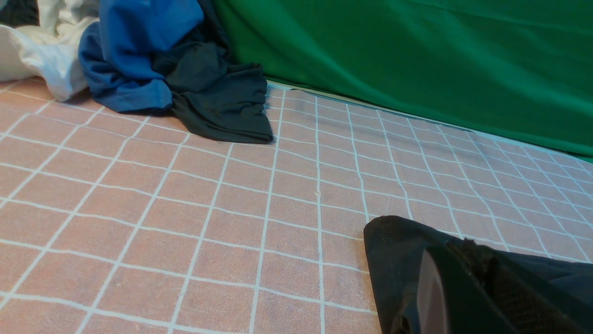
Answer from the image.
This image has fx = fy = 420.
Measured from the camera, the point at <363, 298> is 31.2 cm away.
The camera is separated from the point at <65, 76> by 41.9 cm.
Looking at the point at <394, 71> and the point at <350, 260>, what sits nearer the lens is the point at <350, 260>.
Along the optical axis, the point at <547, 252> lies beyond the point at <240, 244> by 10.1 cm.
